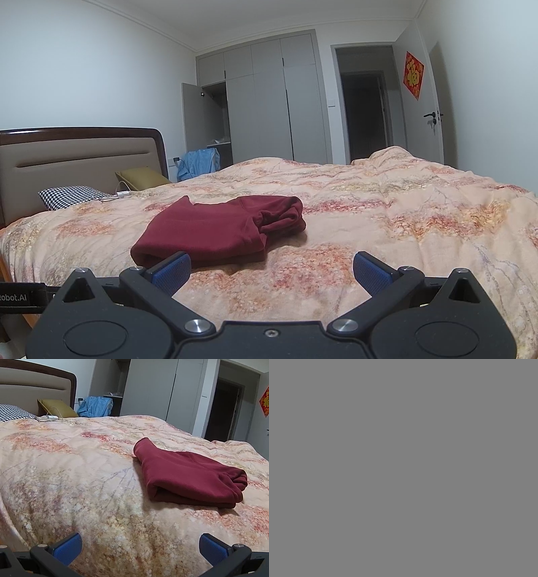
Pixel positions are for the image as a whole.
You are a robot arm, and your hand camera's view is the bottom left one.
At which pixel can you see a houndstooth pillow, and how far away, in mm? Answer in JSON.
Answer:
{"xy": [2, 413], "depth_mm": 956}

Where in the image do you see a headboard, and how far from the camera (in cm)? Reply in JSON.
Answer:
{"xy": [2, 391], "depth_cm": 117.2}

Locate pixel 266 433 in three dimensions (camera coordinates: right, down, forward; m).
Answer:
(1.940, -0.575, 2.200)

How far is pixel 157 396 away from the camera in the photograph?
3034 mm

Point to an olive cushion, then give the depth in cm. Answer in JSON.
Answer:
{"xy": [57, 408], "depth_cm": 170.2}

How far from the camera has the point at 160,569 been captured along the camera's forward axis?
0.718 feet

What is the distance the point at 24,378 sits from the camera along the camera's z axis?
137.5 centimetres

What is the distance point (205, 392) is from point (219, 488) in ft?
9.878

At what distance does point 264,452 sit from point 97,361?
10.033 ft

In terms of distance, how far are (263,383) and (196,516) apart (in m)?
3.298

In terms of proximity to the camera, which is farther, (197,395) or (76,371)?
(197,395)

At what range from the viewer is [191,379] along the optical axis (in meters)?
2.817

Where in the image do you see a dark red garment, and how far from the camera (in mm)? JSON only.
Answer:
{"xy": [191, 477], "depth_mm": 352}

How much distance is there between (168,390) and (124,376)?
1.268m

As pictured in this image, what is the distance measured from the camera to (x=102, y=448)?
1.812 feet

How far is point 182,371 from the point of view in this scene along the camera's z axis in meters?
2.817

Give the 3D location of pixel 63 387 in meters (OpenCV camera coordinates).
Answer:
(-0.858, -1.000, 1.987)

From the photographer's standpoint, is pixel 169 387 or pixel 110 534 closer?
pixel 110 534

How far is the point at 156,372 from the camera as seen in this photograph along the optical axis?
2927 mm

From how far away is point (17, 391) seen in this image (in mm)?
1334

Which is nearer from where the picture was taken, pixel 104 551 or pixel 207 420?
pixel 104 551
